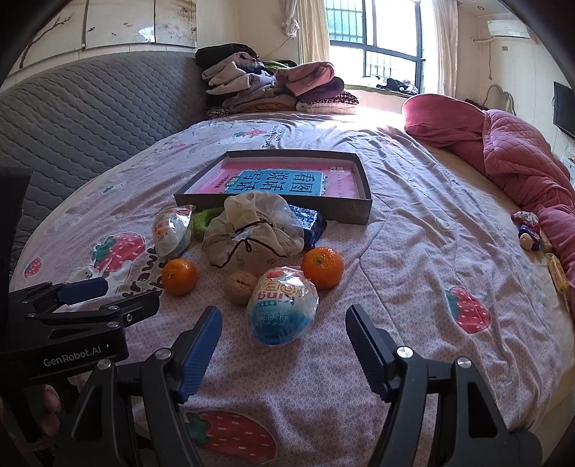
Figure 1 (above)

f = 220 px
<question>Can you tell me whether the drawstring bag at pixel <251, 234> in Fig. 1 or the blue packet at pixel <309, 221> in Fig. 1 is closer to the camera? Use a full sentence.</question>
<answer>Looking at the drawstring bag at pixel <251, 234> in Fig. 1 and the blue packet at pixel <309, 221> in Fig. 1, what sits nearer the lens is the drawstring bag.</answer>
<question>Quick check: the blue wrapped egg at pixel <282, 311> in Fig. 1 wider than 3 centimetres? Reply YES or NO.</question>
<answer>YES</answer>
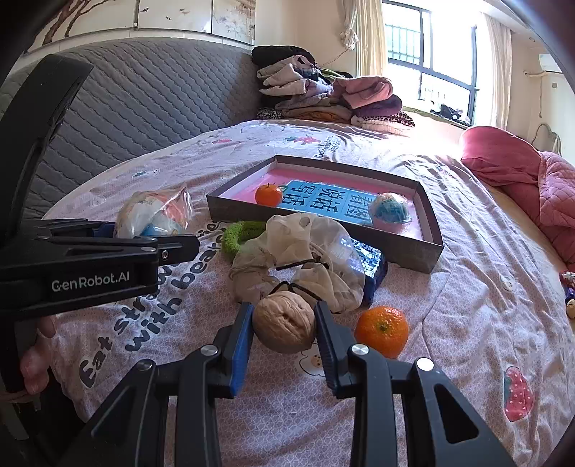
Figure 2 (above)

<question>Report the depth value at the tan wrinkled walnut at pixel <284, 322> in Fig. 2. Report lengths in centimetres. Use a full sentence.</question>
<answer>The z-distance from the camera to the tan wrinkled walnut at pixel <284, 322> in Fig. 2 is 9.8 centimetres.</answer>
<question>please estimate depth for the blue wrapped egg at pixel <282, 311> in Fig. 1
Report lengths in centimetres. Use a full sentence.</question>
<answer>The blue wrapped egg at pixel <282, 311> in Fig. 1 lies at roughly 14.4 centimetres from the camera.</answer>
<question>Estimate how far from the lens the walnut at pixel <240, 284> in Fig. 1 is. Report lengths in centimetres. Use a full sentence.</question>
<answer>Measured from the camera, the walnut at pixel <240, 284> in Fig. 1 is 18.8 centimetres away.</answer>
